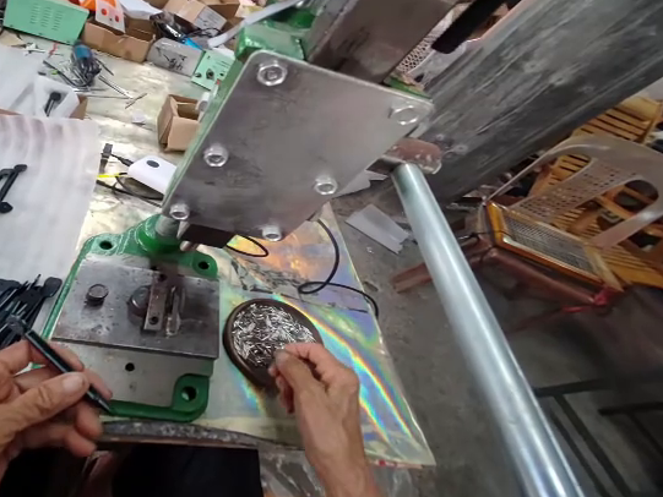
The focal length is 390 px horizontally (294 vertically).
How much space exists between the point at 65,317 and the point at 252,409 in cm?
21.6

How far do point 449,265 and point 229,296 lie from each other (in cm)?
33.5

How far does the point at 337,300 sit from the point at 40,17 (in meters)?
0.934

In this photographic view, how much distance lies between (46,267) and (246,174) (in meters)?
0.329

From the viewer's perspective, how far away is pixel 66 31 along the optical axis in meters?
0.617

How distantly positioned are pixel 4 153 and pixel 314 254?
19.40 inches

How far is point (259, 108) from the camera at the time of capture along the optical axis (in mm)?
142

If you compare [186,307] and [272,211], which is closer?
[272,211]

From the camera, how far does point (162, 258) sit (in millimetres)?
418

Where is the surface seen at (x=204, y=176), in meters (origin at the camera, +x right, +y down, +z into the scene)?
(-0.058, -0.045, 0.176)

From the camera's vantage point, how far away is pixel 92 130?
1.422 ft

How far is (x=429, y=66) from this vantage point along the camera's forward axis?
169.1cm

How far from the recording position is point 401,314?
62.48 inches

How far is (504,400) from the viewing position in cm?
17.3

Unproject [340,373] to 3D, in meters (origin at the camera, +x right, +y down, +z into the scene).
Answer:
(0.001, 0.134, 0.378)

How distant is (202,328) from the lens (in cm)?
38.4

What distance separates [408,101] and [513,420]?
0.146 meters

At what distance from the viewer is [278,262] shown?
1.888 ft

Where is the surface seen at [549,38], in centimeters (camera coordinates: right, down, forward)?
(61.7, -80.9, 123.7)
